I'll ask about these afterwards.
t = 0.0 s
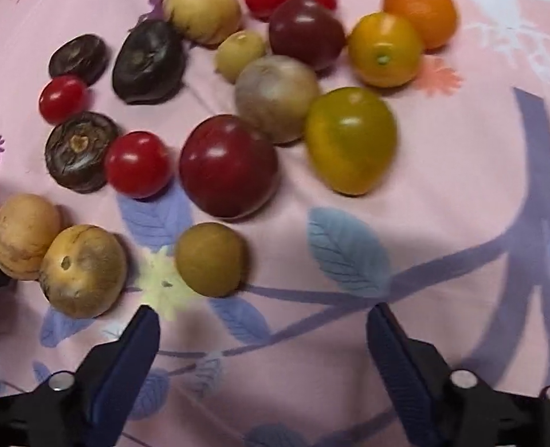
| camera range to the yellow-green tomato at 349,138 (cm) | 12.4 |
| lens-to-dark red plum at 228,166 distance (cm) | 12.6 |
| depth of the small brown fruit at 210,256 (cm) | 12.8 |
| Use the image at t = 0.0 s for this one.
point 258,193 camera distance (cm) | 13.4 |
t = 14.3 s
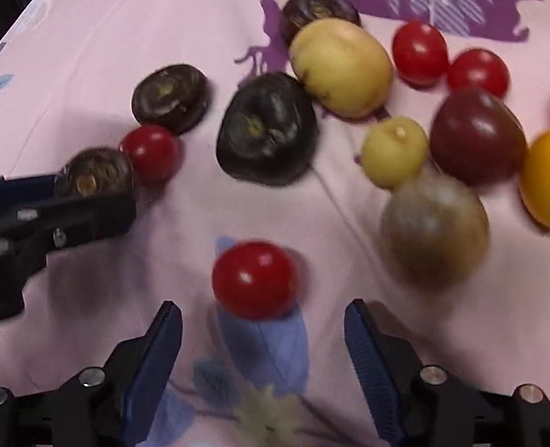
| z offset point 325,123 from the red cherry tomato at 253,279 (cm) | 2.9 |
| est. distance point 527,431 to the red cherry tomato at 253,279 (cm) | 9.6 |
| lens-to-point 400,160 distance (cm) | 12.1 |
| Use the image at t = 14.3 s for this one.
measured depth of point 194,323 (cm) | 14.5 |
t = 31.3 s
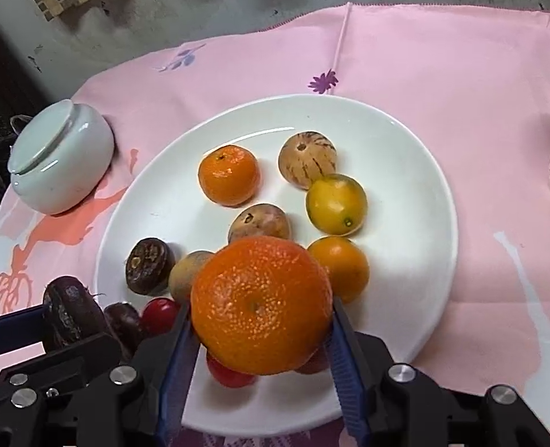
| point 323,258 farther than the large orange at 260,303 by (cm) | 9.0 |
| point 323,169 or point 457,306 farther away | point 323,169 |
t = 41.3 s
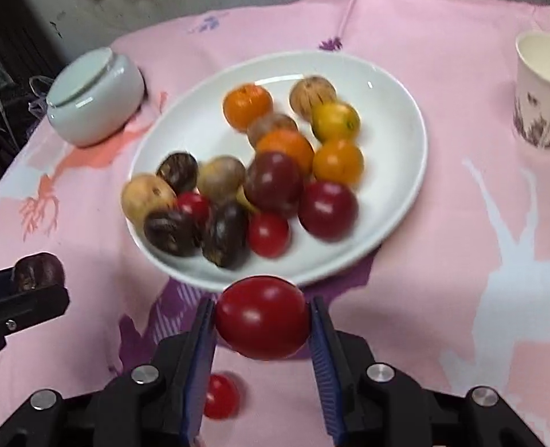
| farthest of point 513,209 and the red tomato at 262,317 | point 513,209 |
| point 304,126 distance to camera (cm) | 31.3 |
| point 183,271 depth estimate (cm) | 24.0 |
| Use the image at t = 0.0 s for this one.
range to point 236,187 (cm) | 12.9 |
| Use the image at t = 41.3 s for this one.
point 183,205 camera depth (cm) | 26.1 |
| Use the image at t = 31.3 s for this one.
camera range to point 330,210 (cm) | 20.8 |
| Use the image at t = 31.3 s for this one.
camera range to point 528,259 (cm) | 18.0 |
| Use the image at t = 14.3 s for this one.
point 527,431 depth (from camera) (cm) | 5.0 |
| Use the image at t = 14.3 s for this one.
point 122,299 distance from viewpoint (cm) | 15.8 |
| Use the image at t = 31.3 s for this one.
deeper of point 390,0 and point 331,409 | point 390,0 |
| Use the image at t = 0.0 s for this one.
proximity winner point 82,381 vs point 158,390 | point 82,381 |
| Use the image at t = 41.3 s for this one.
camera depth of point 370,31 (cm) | 35.4 |
